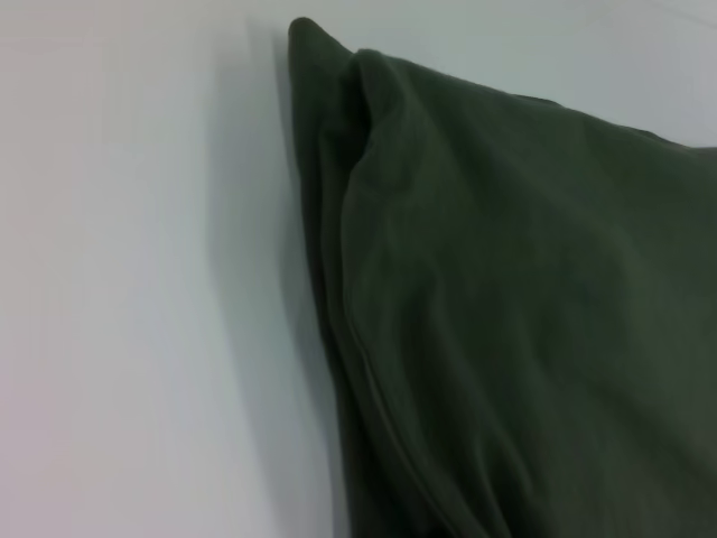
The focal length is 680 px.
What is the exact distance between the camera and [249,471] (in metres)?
0.18

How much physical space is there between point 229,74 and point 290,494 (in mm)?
146

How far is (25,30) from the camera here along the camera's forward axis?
0.21 meters

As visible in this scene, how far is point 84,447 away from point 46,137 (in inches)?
3.61

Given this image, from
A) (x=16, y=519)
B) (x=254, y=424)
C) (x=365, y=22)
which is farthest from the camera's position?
(x=365, y=22)

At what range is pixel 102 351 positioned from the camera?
181 mm

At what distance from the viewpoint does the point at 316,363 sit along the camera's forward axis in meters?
0.21

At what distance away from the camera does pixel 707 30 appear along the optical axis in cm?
45.8

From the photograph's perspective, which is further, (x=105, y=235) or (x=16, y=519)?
(x=105, y=235)

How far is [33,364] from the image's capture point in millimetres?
172

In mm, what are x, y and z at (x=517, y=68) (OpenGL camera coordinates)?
(81, 100, -335)

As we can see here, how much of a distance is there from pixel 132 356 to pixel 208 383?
0.071ft

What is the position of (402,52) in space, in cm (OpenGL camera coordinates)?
(2.3, 9.7, -29.9)

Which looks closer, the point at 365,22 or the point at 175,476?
the point at 175,476

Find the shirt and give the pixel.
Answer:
(503, 303)

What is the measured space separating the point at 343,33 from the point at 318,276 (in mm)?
117

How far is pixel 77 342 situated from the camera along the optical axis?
17.9cm

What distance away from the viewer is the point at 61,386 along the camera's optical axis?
17.2cm
